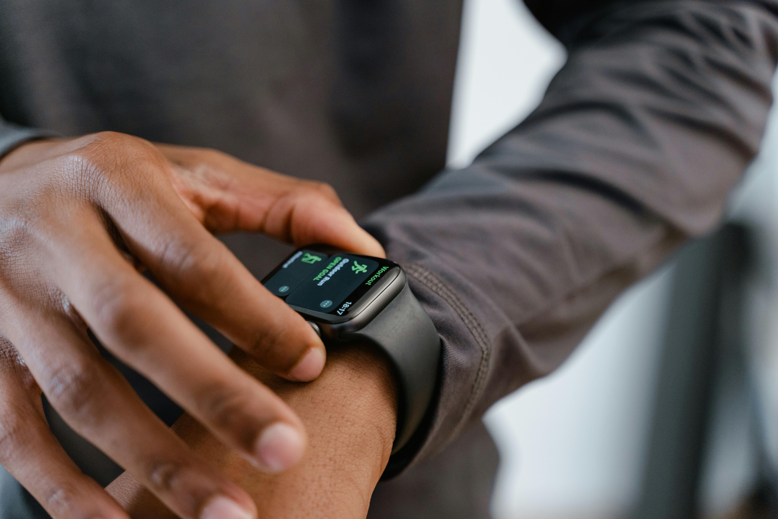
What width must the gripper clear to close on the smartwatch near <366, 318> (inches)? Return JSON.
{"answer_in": 1.2}
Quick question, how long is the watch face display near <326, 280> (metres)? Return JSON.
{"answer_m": 0.040}
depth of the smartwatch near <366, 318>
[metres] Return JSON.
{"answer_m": 0.182}
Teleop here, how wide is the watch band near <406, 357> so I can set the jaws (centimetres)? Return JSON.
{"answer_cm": 2.8}
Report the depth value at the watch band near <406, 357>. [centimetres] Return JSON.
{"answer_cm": 18.0}
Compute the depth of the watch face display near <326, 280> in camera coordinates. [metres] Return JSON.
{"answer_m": 0.195}
